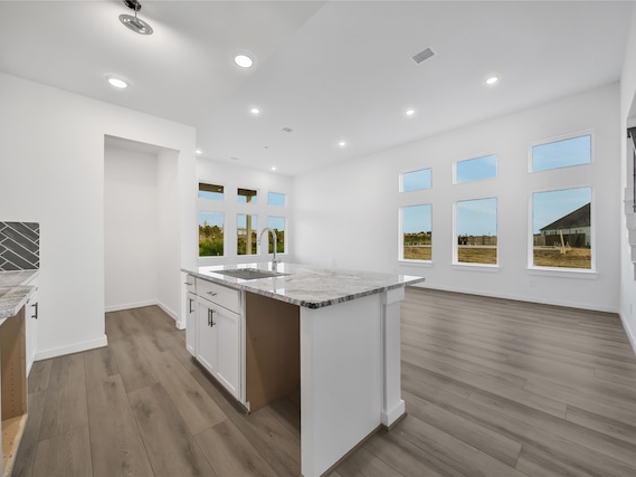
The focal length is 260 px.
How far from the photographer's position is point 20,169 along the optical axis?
2.73 m

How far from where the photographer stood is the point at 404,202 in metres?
6.37

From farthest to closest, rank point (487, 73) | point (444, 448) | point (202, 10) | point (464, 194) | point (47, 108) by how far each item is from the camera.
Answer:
point (464, 194) > point (487, 73) > point (47, 108) > point (202, 10) > point (444, 448)

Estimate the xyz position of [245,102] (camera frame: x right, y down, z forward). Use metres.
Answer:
(-1.18, -2.23, 4.38)

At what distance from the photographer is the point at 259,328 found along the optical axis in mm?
1850

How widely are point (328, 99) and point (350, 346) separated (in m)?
4.00

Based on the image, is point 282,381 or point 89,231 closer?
point 282,381

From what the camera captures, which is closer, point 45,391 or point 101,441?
point 101,441

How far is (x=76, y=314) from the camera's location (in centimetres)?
299

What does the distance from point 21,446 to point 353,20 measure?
4149 mm

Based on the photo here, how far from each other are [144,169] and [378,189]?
201 inches

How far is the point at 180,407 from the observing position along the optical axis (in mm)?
1923

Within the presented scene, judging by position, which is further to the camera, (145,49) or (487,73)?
(487,73)

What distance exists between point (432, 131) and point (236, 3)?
4.66m

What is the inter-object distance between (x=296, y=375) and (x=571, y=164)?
5.23 m

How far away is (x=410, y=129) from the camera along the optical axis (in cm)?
537

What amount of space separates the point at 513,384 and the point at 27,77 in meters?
5.31

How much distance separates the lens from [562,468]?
1.31 meters

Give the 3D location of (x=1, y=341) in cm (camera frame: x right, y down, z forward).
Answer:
(-196, 64, 171)

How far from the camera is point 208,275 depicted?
2.16 meters

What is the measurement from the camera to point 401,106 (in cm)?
442

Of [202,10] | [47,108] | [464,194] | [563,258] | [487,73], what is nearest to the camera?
[202,10]

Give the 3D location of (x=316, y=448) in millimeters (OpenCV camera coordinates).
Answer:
(-2, 1019, 1286)
